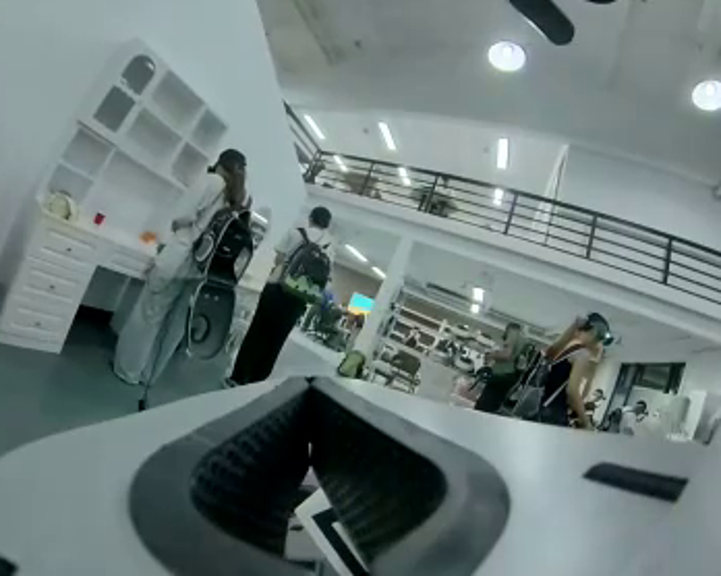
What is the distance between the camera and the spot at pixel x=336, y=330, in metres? about 6.228 metres
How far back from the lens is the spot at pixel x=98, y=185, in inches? about 56.6 inches
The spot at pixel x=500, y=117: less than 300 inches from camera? yes
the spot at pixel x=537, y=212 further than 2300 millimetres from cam yes
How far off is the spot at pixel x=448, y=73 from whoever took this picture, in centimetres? about 502.9 centimetres
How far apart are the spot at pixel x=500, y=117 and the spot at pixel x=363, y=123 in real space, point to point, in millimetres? about 2796 millimetres
